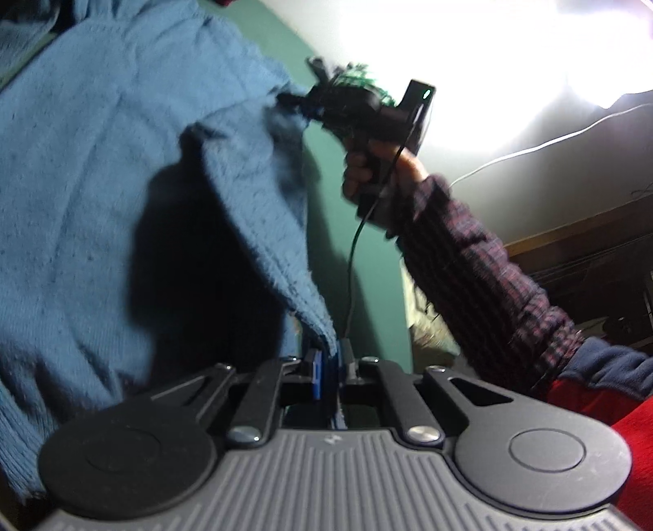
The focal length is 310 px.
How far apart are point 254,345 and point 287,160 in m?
0.20

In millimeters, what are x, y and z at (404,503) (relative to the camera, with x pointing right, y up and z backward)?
(12, -40, -41)

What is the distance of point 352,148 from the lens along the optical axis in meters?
0.33

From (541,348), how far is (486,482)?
0.31 m

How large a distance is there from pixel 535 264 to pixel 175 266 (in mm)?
1733

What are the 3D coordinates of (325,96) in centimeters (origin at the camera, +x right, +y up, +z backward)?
(-1.2, 19.3, -29.4)

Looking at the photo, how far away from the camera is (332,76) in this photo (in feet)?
1.72

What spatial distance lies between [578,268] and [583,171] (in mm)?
882

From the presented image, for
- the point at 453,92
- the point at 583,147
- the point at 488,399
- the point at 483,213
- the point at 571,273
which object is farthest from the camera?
the point at 571,273

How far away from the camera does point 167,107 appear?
0.690 feet

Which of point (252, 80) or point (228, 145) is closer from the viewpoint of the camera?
point (228, 145)

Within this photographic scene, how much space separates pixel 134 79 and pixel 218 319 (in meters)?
0.22

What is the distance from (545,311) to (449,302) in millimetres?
119

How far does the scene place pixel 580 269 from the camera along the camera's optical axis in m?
1.49

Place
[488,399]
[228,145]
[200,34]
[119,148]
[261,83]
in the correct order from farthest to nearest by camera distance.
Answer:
[261,83], [200,34], [228,145], [119,148], [488,399]

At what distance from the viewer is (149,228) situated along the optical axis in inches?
7.07

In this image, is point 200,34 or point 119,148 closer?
point 119,148

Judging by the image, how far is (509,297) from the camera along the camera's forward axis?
29.4 cm

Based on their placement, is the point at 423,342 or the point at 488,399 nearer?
the point at 488,399

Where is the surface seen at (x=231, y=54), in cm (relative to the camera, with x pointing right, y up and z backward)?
(-13.8, 28.5, -30.7)

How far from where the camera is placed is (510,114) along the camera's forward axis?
2.353ft

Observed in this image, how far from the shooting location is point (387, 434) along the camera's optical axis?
0.201 feet

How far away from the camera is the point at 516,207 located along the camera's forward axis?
1120mm
